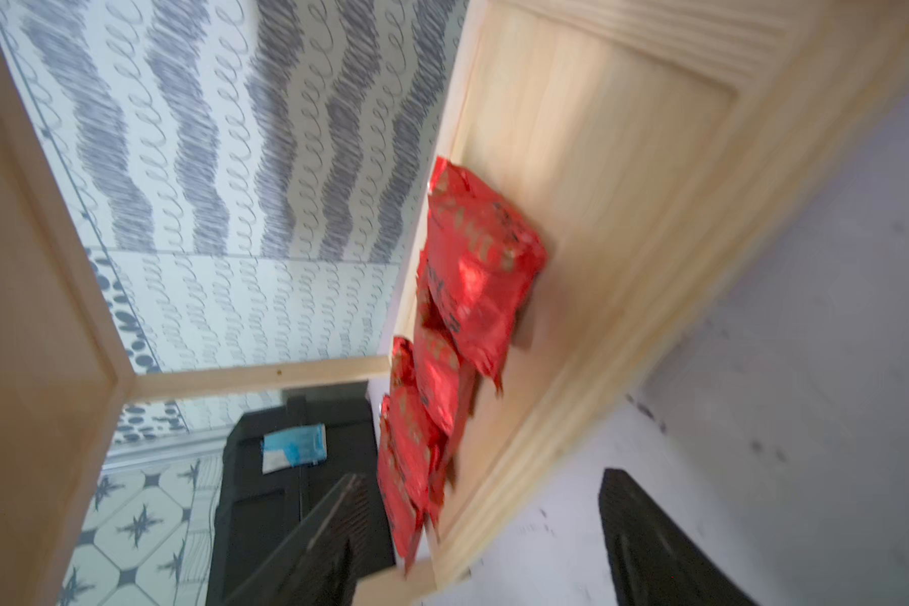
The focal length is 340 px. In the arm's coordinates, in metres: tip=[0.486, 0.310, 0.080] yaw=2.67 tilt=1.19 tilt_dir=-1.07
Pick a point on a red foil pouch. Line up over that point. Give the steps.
Red foil pouch: at (415, 434)
Going straight down, the gripper lands at: (629, 457)
Error right in the picture ≈ -0.088 m
Error up in the picture ≈ -0.009 m (measured parallel to the ground, though from here the point appears above the landing spot)
Picture right, in the arm's axes = (cos(yaw), sin(yaw)) = (cos(2.67), sin(2.67)) = (-0.891, 0.454)
Picture up, in the arm's axes = (-sin(yaw), cos(yaw)) = (-0.454, -0.891)
Move = error right · picture right + error up · picture up = -0.088 · (-0.891, 0.454) + (-0.009) · (-0.454, -0.891) = (0.082, -0.032) m
Target = tip + move = (0.486, 0.310) + (0.082, -0.032) = (0.568, 0.278) m
Distance to move = √(0.082² + (-0.032)²) = 0.088 m
Lined up to begin with (within 0.02 m)? 0.088 ≥ 0.02, so no
